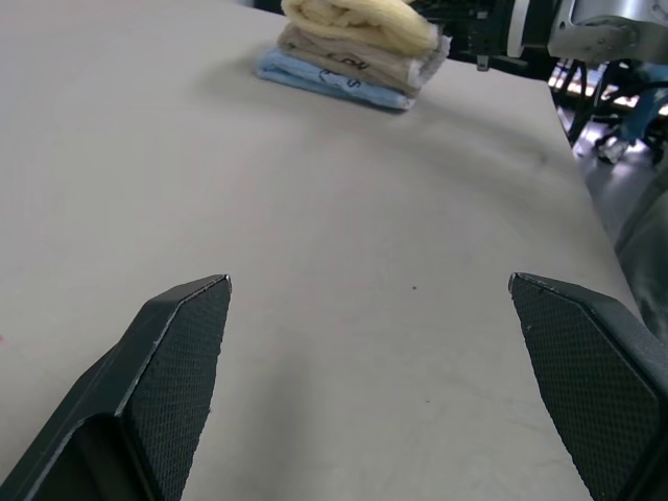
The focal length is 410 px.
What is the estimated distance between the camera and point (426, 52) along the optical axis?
40.4cm

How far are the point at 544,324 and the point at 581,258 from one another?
23.4cm

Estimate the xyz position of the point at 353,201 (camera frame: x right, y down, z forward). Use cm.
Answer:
(1.2, -3.6, 28.9)

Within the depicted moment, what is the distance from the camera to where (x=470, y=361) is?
193 mm

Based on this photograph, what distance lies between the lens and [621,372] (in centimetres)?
6.3

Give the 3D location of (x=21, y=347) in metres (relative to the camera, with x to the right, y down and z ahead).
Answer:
(-0.131, 0.039, 0.169)

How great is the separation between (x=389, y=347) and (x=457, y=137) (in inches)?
11.51

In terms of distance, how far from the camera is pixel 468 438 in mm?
162

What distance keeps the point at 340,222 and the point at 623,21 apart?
0.893ft

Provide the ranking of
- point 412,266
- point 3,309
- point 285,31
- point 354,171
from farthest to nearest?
point 285,31, point 354,171, point 412,266, point 3,309

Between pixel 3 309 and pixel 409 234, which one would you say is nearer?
pixel 3 309

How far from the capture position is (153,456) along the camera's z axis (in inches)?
2.46

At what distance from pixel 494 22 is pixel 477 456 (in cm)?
36.3

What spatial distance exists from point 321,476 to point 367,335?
69mm

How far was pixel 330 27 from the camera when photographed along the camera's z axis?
405 millimetres

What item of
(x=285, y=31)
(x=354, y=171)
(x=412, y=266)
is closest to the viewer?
(x=412, y=266)

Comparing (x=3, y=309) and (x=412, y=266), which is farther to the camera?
(x=412, y=266)

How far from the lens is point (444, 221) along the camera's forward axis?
0.287m

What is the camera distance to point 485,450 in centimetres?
15.9

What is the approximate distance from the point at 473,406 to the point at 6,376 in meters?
0.188

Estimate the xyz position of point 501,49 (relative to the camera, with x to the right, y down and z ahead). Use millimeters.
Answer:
(153, -190, 377)

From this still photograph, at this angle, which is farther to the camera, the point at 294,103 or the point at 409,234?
the point at 294,103

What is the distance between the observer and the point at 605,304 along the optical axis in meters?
0.074
